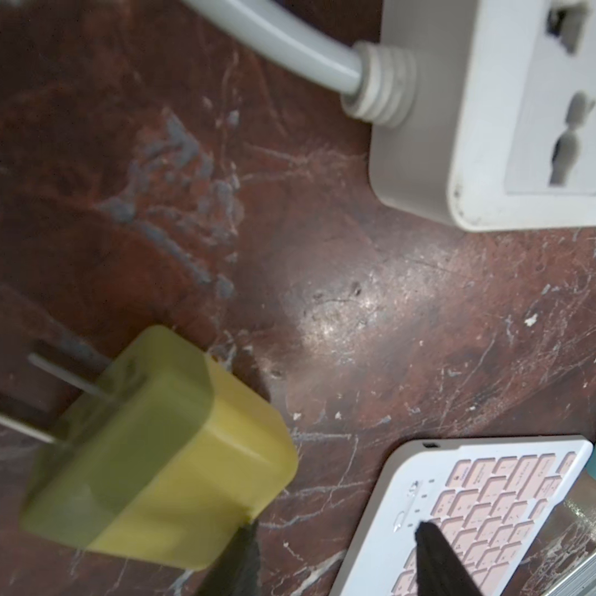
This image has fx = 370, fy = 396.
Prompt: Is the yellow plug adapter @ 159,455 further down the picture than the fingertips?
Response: No.

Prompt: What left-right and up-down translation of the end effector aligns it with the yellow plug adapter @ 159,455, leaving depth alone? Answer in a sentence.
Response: The gripper is lined up with the yellow plug adapter @ 159,455 once it moves 36 mm to the left and 33 mm up.

